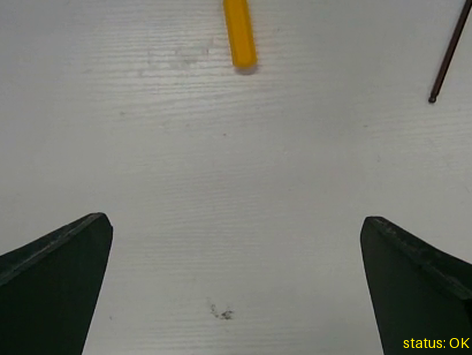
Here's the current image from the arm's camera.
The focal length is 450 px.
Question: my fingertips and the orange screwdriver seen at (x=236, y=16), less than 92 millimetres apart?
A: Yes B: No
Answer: B: No

